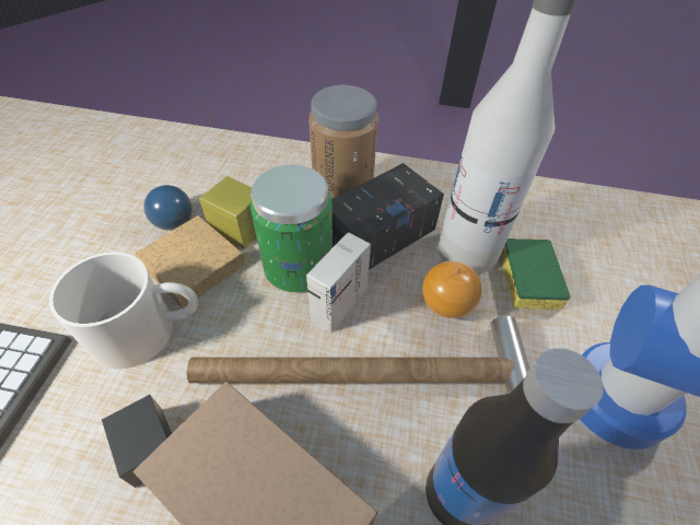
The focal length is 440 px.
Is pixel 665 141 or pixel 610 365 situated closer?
pixel 610 365

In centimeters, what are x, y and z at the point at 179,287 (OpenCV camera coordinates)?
(-16.6, 2.4, 42.8)

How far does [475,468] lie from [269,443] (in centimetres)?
16.6

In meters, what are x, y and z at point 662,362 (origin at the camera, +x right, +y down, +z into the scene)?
(0.230, 0.074, 0.323)

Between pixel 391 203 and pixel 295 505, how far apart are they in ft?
1.068

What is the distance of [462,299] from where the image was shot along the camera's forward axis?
0.451 metres

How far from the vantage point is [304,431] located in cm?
41.0

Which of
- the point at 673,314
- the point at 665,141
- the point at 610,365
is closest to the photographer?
the point at 673,314

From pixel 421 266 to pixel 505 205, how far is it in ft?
0.436

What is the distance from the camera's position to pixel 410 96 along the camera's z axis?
237.7 cm

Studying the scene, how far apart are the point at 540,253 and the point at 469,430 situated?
0.320m

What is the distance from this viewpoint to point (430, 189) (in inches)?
20.97

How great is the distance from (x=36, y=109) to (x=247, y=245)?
0.496m

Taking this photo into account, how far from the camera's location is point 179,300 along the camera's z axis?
18.94 inches

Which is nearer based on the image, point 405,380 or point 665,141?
point 405,380

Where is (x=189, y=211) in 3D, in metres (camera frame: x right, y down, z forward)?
(-0.201, -0.064, 0.552)

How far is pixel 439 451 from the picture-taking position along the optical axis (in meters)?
0.401

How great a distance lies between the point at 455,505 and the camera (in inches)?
12.43

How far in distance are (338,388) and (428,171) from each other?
36.4 centimetres

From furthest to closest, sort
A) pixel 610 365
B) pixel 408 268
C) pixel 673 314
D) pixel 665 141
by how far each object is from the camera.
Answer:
pixel 665 141
pixel 408 268
pixel 610 365
pixel 673 314

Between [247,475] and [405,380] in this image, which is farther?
[405,380]

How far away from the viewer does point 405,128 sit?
86.13 inches

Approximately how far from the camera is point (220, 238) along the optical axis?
52.9 cm
